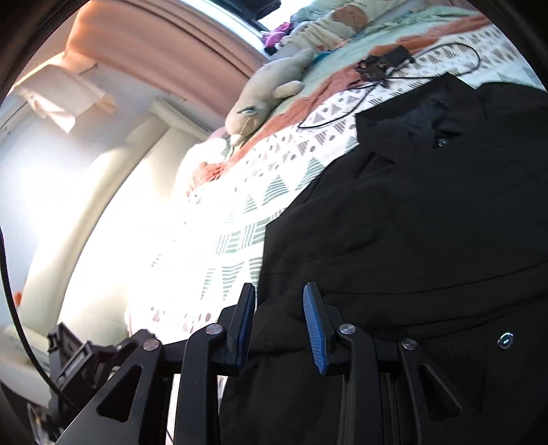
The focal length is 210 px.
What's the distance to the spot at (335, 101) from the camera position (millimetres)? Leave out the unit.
394
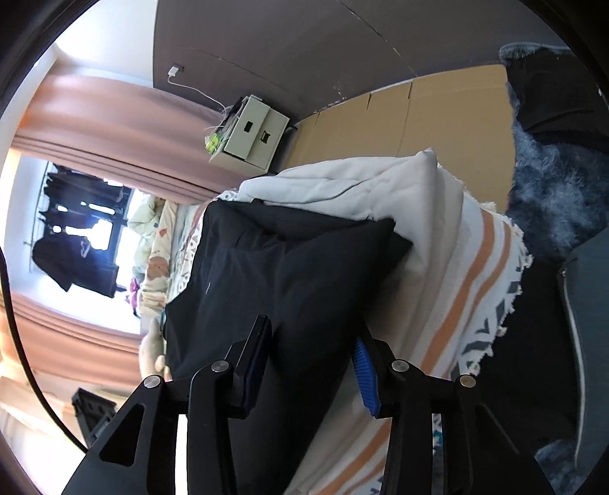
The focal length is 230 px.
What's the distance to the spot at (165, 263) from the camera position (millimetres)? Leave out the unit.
1537
